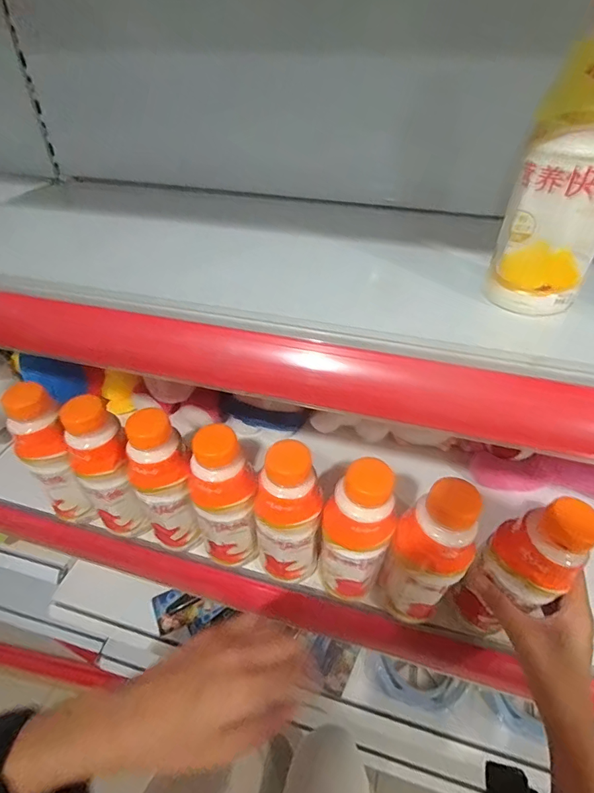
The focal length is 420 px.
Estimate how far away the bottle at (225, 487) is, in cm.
43.1
